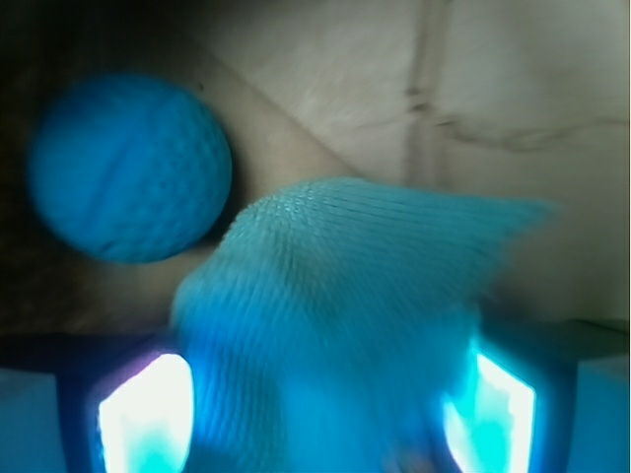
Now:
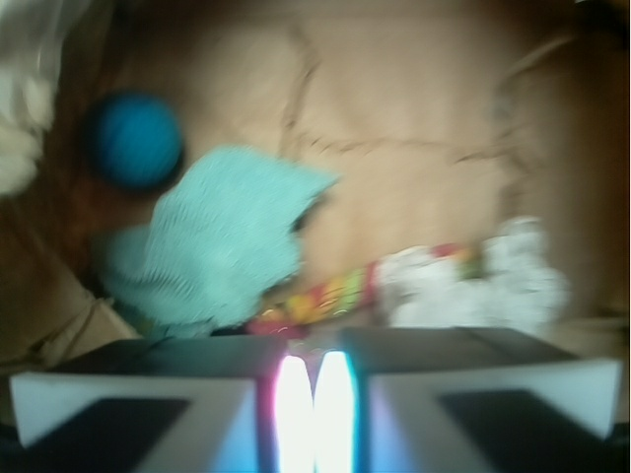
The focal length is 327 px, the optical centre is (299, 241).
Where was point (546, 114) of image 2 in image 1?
out of view
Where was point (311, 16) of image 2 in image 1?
out of view
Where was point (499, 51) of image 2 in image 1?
out of view
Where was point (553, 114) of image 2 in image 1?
out of view
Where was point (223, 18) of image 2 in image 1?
out of view
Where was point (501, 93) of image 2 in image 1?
out of view
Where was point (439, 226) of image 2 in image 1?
out of view
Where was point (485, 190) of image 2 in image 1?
out of view
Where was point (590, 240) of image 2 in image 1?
out of view
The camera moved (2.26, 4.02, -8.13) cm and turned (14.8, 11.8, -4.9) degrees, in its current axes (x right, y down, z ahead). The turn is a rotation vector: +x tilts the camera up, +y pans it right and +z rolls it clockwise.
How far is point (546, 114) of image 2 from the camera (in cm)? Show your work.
Match in image 1: out of view, so can't triangulate
Depth ≈ 13.9 cm
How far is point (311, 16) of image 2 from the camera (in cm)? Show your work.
Match in image 1: out of view, so can't triangulate
Depth ≈ 14.5 cm
